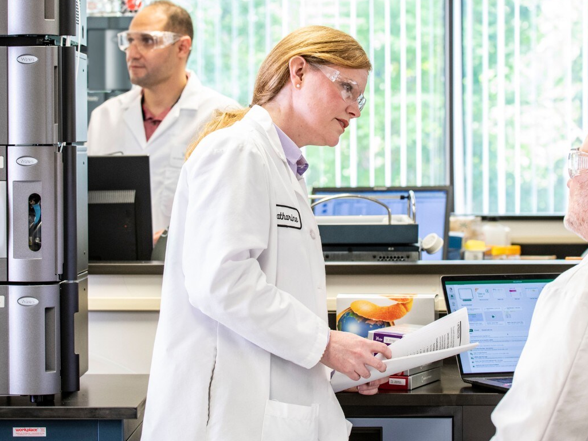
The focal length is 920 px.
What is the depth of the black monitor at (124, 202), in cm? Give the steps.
Endpoints: (119, 155), (120, 261)
Real size ≈ 28.0 cm
Size in the image = √((120 − 119)² + (261 − 155)²) = 106 px
Distance = focal length × real size / size in the image = 920 × 28.0 / 106 = 243.0 cm
